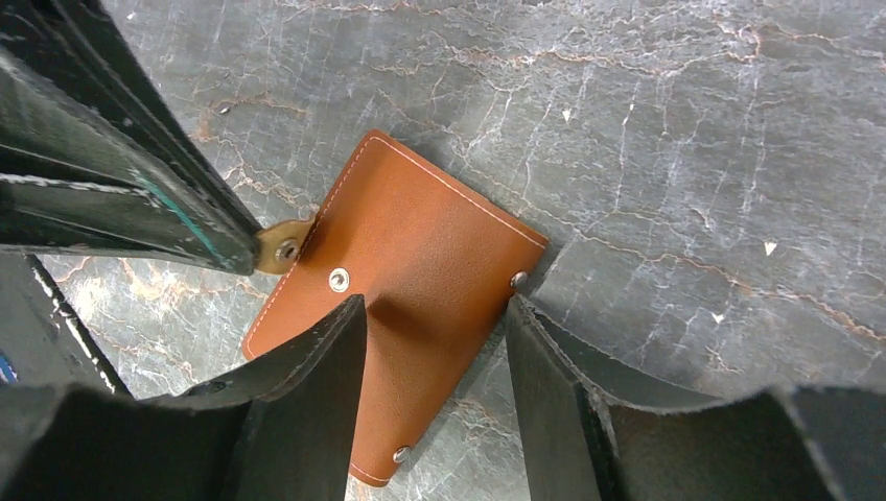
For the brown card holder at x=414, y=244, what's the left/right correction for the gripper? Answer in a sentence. I need to move sideways to line up with the brown card holder, and the move is 0.8 cm left.
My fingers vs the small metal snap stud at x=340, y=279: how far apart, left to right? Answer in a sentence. Relative to the jaws, the side-to-side position of the small metal snap stud at x=340, y=279 is 3.5 cm left.
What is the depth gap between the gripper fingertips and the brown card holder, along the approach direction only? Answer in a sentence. Along the tool axis, the brown card holder sits beyond the tool tip by 2.0 cm.
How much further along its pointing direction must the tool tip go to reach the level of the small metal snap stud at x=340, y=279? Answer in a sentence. The small metal snap stud at x=340, y=279 lies ahead of the gripper tips, along the gripper axis, by 1.6 cm.
